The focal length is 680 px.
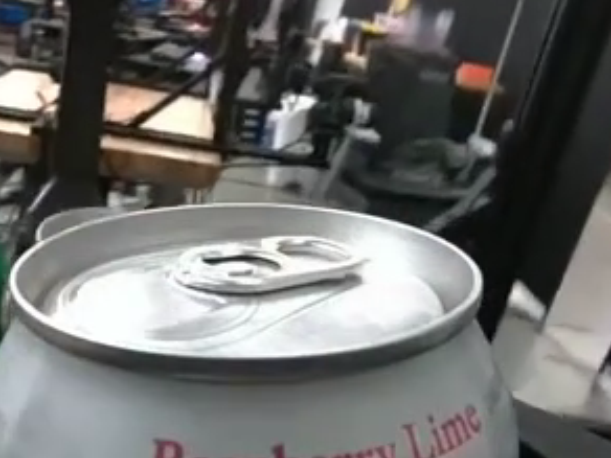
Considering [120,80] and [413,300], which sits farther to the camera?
[120,80]

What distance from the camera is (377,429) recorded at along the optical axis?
65 mm

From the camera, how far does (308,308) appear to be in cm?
7.6

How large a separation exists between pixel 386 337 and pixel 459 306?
12mm

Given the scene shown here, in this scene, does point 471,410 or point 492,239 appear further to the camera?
point 492,239

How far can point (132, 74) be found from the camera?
7.550 feet

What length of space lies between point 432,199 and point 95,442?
9.501 ft

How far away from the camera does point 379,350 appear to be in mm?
66

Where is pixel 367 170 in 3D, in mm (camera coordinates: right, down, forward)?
(243, -242, 3007)

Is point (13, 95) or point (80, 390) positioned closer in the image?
point (80, 390)

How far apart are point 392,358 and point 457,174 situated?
10.333ft

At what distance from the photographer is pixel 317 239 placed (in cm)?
9.3

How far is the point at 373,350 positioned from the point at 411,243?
0.029 m

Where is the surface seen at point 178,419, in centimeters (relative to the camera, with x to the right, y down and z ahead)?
(-1.2, 1.8, 6.1)

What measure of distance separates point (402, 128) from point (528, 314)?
1.071m

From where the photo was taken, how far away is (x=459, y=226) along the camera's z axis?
1.964 ft

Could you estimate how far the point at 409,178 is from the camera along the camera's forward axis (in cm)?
299.5

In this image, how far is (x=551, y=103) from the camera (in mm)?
568

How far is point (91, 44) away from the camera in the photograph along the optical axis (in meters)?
0.543

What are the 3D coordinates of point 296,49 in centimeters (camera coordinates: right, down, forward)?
(-4.5, -61.5, 243.1)

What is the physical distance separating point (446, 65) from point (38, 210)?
3.113 m

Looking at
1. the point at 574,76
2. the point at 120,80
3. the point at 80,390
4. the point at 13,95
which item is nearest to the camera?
the point at 80,390

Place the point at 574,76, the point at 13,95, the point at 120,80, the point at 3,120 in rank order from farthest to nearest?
1. the point at 120,80
2. the point at 13,95
3. the point at 3,120
4. the point at 574,76
